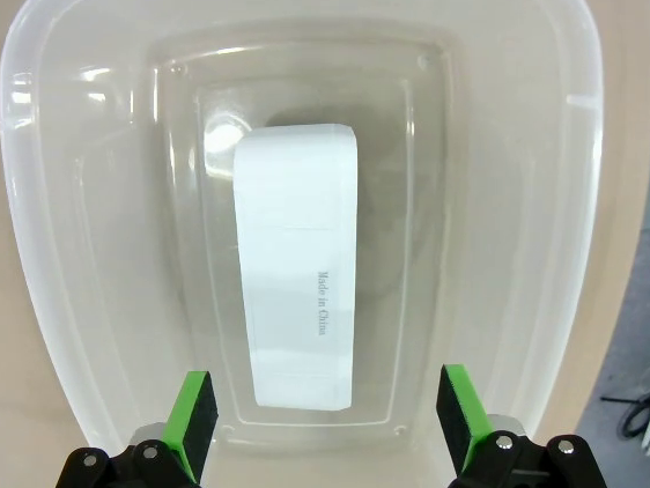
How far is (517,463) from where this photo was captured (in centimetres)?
8.7

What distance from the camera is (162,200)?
0.23 meters

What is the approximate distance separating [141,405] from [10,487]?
397 millimetres

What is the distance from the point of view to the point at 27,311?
263 millimetres

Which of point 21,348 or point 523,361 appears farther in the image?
point 21,348

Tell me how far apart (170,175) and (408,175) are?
13.3 cm

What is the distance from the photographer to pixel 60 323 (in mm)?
152

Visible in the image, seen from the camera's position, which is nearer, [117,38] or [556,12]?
[556,12]

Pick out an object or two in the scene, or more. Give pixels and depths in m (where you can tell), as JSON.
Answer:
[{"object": "bare white rounded-rectangular block clock", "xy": [296, 263], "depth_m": 0.165}, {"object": "clear plastic tub", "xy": [44, 263]}]

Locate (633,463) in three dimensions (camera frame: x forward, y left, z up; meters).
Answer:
(1.646, -1.709, -1.185)

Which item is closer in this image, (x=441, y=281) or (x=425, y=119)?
(x=425, y=119)

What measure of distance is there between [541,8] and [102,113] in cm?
18.5

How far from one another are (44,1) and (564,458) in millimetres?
202

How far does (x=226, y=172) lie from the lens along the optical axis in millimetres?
228

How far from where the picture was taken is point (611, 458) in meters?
1.61

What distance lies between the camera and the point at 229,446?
305 millimetres

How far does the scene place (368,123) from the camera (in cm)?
21.8

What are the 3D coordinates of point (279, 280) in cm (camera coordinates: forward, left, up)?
(16.8, 1.8, -1.4)
